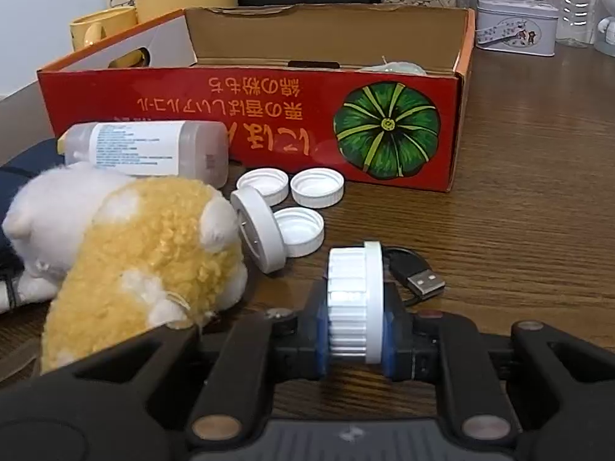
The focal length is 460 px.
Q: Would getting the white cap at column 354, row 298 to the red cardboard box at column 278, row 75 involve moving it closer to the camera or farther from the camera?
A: farther
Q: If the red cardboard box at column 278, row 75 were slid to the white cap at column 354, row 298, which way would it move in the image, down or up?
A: down
